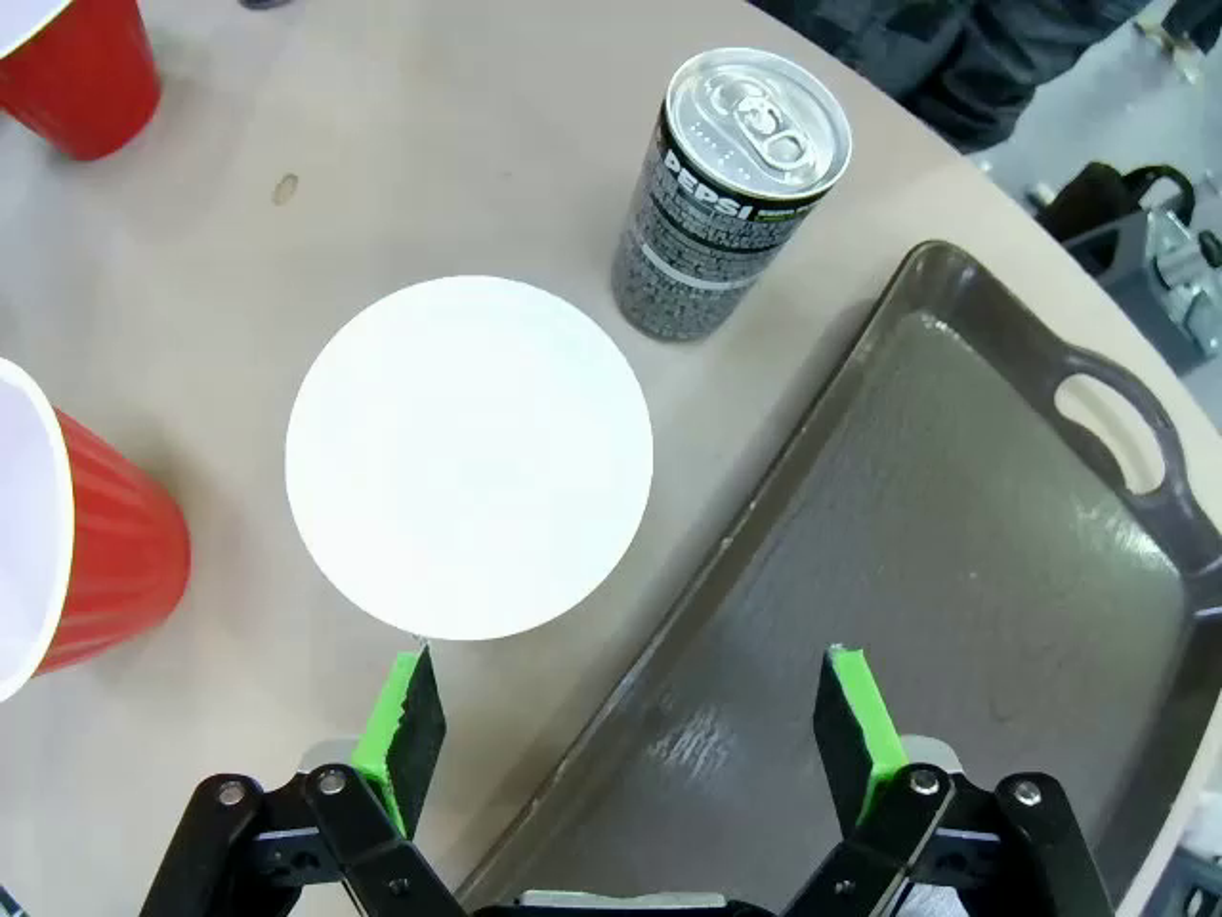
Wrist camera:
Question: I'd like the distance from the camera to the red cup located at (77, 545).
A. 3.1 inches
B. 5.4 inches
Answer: B. 5.4 inches

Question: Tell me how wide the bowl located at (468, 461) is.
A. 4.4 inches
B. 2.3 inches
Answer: A. 4.4 inches

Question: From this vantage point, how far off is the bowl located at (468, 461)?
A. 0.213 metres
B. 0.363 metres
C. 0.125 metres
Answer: A. 0.213 metres

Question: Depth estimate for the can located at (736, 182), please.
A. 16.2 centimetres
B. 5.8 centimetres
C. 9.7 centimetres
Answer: A. 16.2 centimetres

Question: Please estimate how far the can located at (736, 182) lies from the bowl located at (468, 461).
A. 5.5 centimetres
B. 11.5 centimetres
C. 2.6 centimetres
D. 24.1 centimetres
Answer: B. 11.5 centimetres

